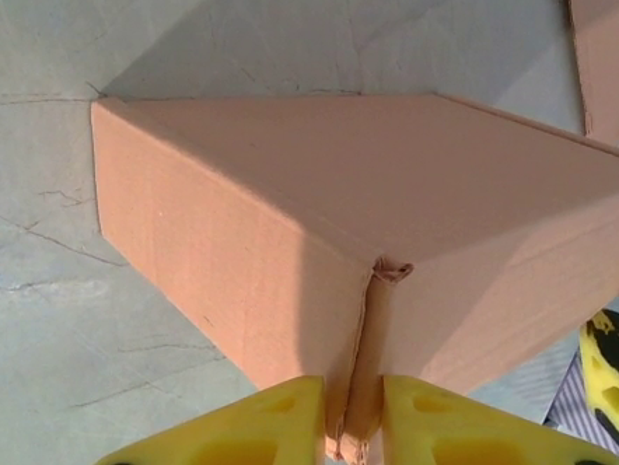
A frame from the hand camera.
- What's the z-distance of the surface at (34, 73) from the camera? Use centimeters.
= 13.3
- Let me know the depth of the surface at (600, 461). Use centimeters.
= 6.3
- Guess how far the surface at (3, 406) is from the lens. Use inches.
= 6.5
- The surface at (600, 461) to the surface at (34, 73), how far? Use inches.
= 5.4
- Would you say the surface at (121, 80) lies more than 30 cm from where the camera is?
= No
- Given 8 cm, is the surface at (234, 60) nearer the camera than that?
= No
